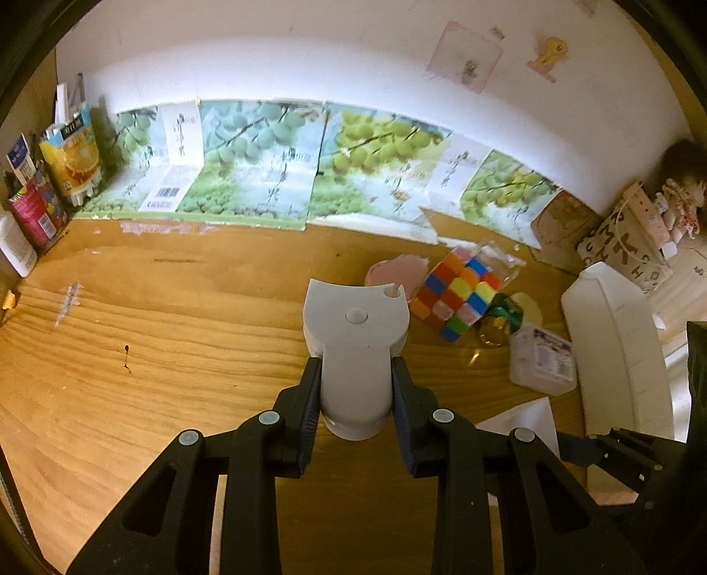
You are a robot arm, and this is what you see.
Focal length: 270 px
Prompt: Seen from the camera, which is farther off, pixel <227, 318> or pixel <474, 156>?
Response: Pixel <474, 156>

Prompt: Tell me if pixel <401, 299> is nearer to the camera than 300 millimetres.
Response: Yes

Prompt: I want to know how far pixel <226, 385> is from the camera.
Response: 179 millimetres

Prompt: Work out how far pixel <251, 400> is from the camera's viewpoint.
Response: 178 millimetres

